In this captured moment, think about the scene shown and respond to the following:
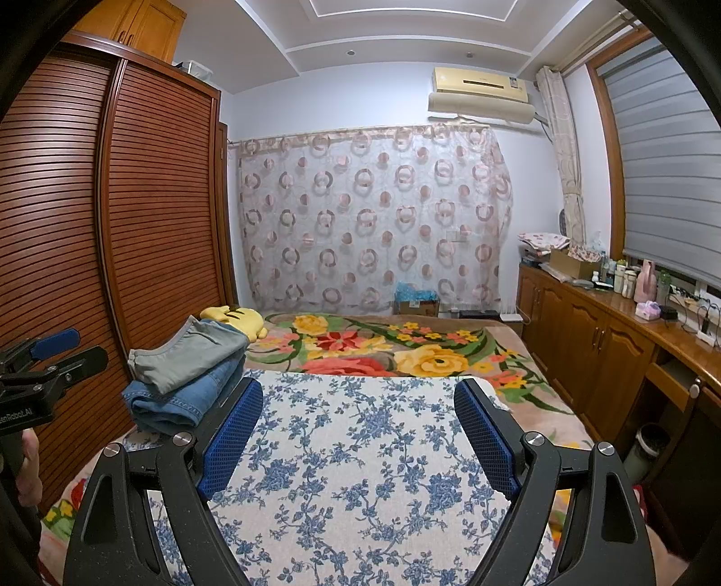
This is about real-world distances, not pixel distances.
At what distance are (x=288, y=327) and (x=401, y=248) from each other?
1.12 meters

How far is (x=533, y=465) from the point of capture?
2.39 inches

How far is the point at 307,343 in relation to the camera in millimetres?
1347

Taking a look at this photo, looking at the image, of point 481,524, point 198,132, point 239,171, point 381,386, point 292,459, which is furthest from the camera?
point 239,171

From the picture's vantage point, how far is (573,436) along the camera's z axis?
60.2 cm

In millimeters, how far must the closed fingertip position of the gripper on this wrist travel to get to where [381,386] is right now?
429

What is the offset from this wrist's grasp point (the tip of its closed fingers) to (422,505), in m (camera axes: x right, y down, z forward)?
(0.079, 0.206, 0.152)

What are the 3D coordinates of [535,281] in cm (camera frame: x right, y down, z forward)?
(130.7, -20.2, 177.7)

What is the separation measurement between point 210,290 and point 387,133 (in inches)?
67.39

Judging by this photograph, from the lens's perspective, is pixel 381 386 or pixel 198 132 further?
pixel 198 132

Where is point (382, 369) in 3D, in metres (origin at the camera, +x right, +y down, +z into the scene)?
(0.101, 0.240, 1.106)

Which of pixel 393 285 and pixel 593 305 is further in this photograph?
pixel 393 285

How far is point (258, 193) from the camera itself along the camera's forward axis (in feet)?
7.14

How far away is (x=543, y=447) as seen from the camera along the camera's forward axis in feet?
0.22

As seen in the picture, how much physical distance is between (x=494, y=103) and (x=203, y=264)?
2.26 m

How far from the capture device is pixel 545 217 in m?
1.86

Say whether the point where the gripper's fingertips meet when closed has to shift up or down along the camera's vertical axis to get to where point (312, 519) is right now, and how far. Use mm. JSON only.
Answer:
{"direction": "down", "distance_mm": 219}

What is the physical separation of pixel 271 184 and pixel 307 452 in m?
2.26

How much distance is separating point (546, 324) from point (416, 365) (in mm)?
1146

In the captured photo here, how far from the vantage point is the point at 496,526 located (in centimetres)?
23.0

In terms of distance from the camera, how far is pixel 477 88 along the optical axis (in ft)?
4.88

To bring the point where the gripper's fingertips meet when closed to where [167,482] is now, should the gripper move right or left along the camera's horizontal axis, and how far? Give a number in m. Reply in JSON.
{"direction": "left", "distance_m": 0.052}

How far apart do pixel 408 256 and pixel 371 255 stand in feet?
0.96

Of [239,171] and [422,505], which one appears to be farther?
[239,171]

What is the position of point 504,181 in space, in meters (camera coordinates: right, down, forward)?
(1.150, -1.000, 1.836)

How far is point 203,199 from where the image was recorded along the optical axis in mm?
1182

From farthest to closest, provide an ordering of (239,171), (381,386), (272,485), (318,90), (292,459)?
(239,171), (318,90), (381,386), (292,459), (272,485)
